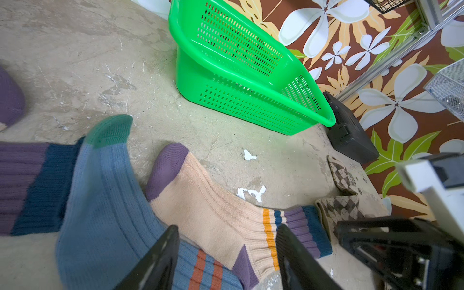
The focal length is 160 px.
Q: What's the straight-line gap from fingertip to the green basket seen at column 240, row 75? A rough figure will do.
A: 18 cm.
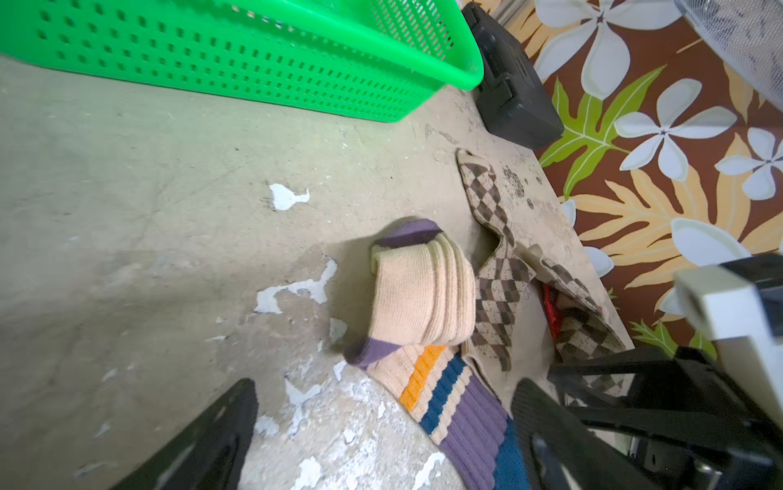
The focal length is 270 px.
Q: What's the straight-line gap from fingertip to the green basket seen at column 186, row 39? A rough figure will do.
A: 19 cm.
